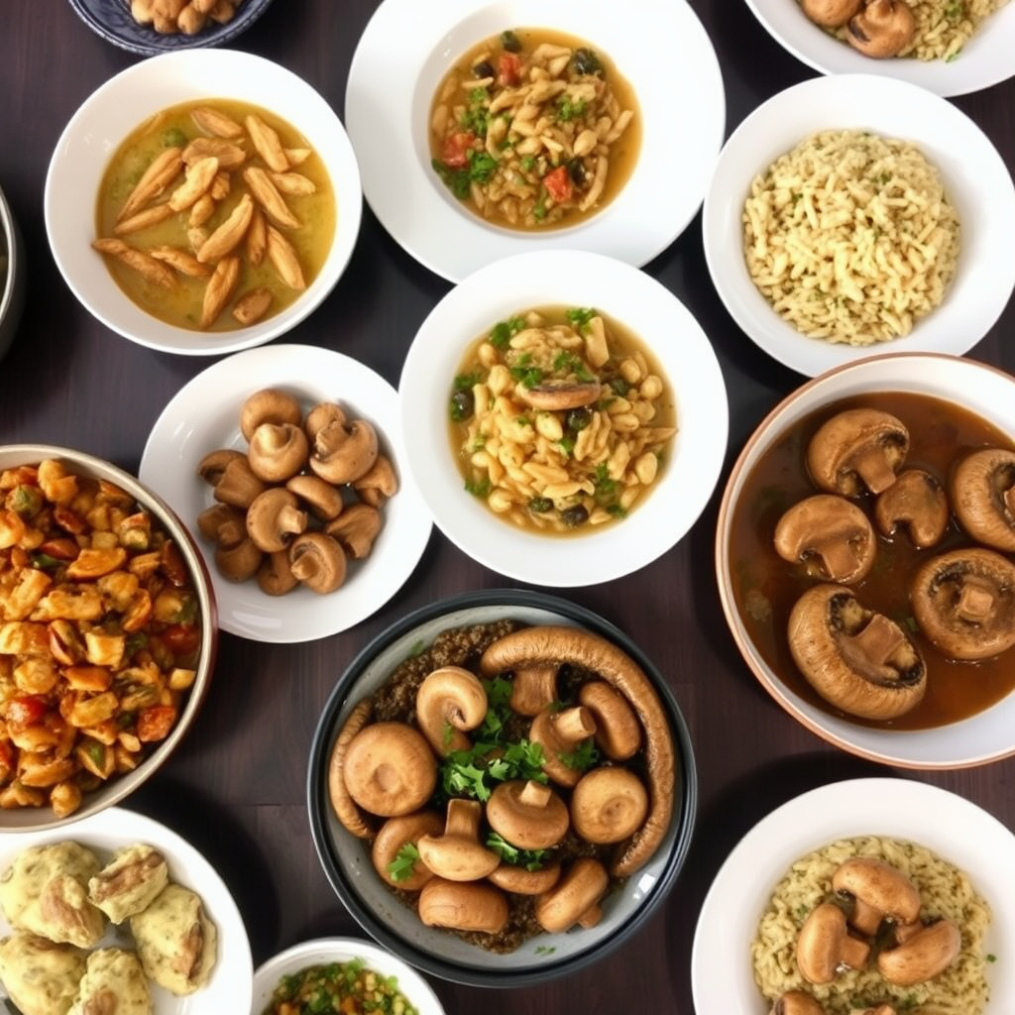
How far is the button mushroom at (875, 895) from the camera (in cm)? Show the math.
Edges: (834, 891), (918, 891)
Actual size ~ 5.3 cm
Size in pixels = 918 - 834 = 84 px
Focal length ~ 1090 px
Depth = focal length * actual size / size in pixels = 1090 * 5.3 / 84 = 68.8 cm
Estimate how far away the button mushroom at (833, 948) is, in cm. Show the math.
Edges: (815, 908), (861, 969)
Actual size ~ 4.8 cm
Size in pixels = sqrt((861 - 815)**2 + (969 - 908)**2) = 76 px
Depth = focal length * actual size / size in pixels = 1090 * 4.8 / 76 = 68.8 cm
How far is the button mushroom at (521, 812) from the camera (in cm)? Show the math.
Edges: (486, 816), (569, 816)
Actual size ~ 5.1 cm
Size in pixels = 569 - 486 = 83 px
Depth = focal length * actual size / size in pixels = 1090 * 5.1 / 83 = 67.0 cm
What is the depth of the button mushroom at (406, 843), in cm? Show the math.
Edges: (414, 813), (413, 891)
Actual size ~ 4.9 cm
Size in pixels = sqrt((414 - 413)**2 + (891 - 813)**2) = 78 px
Depth = focal length * actual size / size in pixels = 1090 * 4.9 / 78 = 68.5 cm
